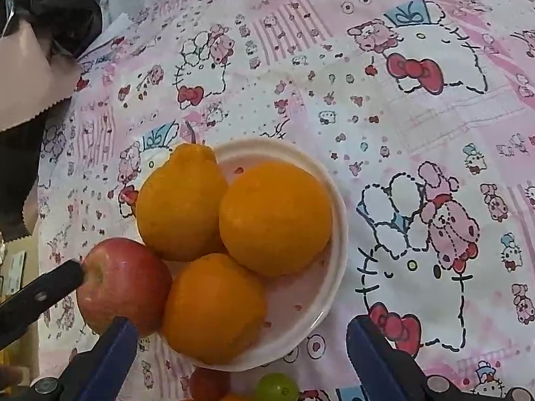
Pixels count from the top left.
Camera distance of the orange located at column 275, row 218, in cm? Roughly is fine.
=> 20
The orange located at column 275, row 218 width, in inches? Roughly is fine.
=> 3
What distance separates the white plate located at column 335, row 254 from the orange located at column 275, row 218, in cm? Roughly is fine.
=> 5
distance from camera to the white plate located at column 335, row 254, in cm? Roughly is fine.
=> 22
